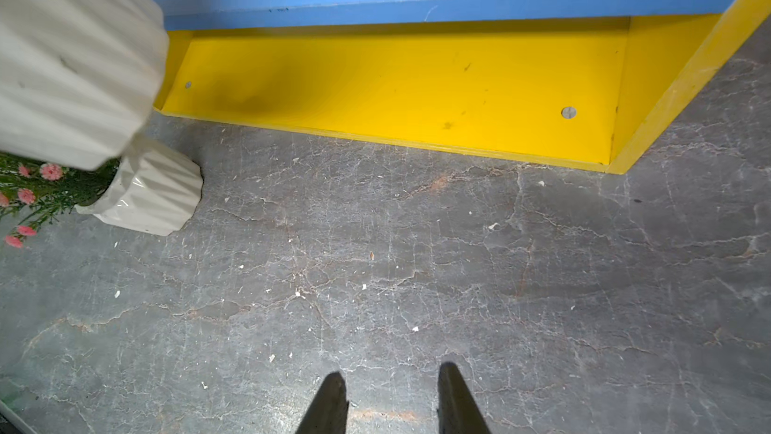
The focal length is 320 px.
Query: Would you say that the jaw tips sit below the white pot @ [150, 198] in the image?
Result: yes
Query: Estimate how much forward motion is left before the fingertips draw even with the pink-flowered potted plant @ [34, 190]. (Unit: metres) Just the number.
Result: 0.158
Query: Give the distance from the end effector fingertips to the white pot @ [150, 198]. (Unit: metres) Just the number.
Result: 0.320
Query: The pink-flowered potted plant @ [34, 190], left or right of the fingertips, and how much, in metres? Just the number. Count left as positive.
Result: +0.268
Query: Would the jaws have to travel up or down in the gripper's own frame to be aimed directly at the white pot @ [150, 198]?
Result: down
